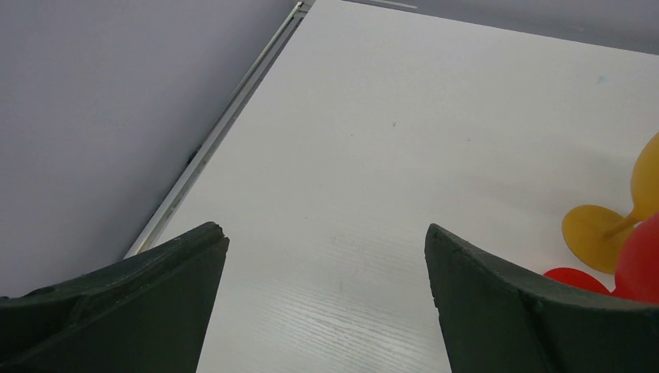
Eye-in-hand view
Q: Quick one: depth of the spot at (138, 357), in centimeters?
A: 8.5 centimeters
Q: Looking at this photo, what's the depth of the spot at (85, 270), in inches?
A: 14.1 inches
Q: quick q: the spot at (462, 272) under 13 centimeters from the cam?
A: yes
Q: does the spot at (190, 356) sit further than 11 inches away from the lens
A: no
